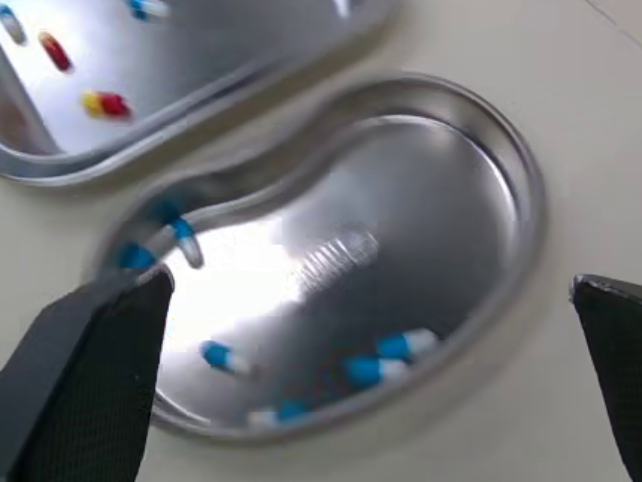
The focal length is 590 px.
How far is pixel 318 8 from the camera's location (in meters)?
0.299

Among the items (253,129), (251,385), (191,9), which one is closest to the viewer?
(251,385)

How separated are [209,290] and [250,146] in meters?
0.059

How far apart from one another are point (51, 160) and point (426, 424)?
0.177m

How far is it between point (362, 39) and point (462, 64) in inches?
1.91

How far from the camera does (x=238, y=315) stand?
0.222 metres

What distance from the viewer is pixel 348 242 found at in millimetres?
235

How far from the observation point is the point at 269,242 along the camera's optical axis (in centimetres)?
23.5

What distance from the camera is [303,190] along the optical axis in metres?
0.245

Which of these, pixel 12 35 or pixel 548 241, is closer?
pixel 548 241

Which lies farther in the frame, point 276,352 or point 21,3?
point 21,3

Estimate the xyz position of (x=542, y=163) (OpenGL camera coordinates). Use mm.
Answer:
(93, 32, -242)

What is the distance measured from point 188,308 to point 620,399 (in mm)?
167

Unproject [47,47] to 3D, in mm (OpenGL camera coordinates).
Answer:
(-137, 97, -291)

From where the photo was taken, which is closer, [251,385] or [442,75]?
[251,385]

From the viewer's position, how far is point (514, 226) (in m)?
0.231

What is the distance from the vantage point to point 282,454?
0.643ft

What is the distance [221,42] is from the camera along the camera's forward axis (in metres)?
0.292

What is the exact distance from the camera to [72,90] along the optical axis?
0.919 ft

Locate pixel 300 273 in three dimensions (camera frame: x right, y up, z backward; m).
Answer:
(-0.008, -0.013, -0.230)

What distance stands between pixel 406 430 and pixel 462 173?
0.355 feet

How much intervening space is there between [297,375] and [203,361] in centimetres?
3.5

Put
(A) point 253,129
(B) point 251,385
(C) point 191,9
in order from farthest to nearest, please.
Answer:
(C) point 191,9, (A) point 253,129, (B) point 251,385
